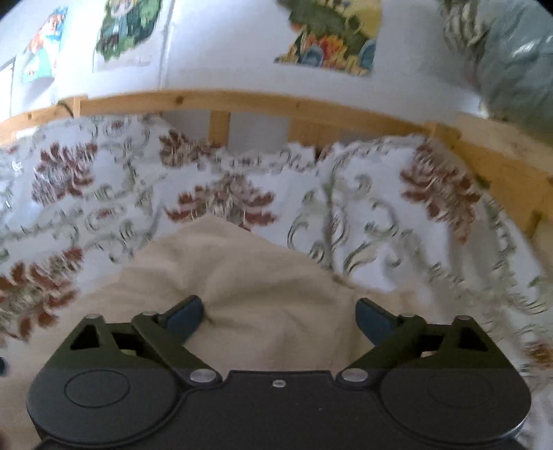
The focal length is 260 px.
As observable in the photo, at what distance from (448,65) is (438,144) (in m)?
0.310

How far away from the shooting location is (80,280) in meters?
0.229

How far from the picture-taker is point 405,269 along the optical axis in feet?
0.828

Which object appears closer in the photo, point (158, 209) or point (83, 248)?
point (83, 248)

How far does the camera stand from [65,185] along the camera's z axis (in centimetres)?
36.9

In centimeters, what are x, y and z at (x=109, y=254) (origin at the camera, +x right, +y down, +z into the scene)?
(-21.7, 2.0, 27.7)

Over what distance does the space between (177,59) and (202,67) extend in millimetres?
83

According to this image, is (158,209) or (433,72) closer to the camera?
(158,209)

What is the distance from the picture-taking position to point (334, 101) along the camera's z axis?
55.4 cm

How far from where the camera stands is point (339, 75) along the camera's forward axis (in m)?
0.525

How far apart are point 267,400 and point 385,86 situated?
0.676 m

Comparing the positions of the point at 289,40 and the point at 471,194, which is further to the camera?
the point at 289,40

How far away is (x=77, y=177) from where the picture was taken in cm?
39.3

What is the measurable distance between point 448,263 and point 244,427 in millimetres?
303

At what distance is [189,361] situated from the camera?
0.198 ft

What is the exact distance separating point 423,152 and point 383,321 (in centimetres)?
39.2

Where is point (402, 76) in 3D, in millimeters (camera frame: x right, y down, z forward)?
(305, -404, 497)

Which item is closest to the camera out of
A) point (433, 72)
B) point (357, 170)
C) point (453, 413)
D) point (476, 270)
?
point (453, 413)

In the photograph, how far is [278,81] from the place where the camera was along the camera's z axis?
549mm

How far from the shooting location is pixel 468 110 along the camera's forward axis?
49.5cm

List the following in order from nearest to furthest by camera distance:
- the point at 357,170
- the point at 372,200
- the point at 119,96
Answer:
the point at 372,200 < the point at 357,170 < the point at 119,96

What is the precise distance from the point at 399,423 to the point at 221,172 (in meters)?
0.463

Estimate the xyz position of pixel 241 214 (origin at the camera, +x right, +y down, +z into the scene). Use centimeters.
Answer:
(-5.3, -3.3, 35.3)
